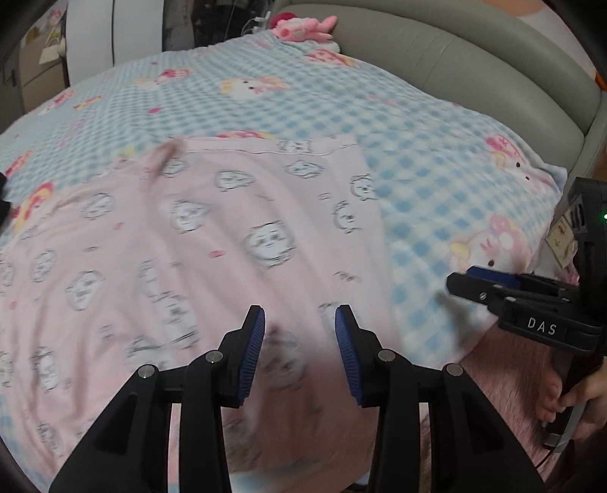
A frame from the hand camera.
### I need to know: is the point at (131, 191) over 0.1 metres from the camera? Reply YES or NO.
YES

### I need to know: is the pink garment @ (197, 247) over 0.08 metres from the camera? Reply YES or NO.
YES

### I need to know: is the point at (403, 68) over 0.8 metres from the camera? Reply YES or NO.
NO

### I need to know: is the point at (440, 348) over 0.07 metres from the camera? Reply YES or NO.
YES

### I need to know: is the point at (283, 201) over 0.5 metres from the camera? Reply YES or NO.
NO

